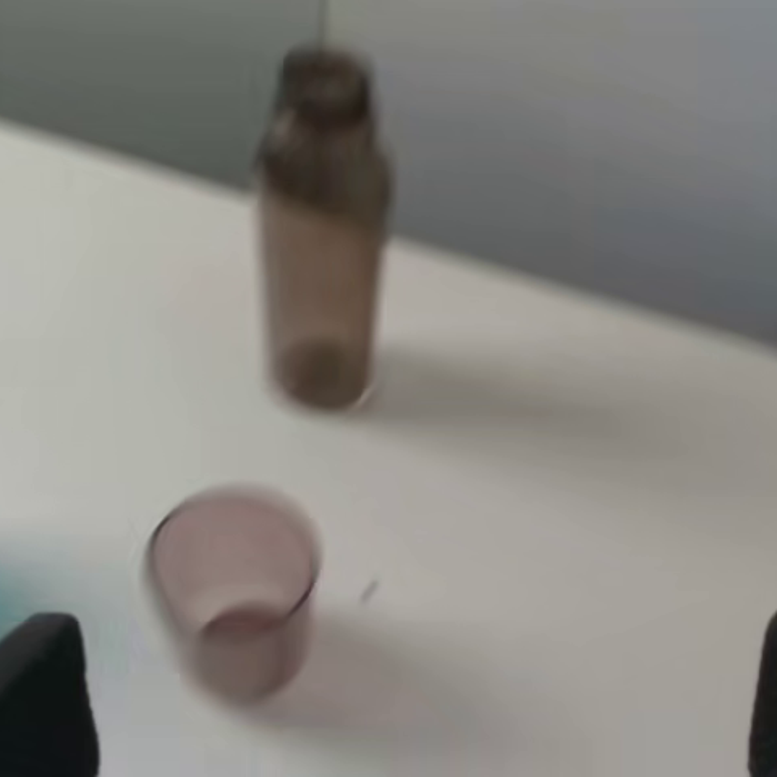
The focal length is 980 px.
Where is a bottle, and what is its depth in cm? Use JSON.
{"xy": [324, 169], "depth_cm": 43.5}
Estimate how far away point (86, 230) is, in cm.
64.0
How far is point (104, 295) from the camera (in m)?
0.606
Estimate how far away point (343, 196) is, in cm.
44.4
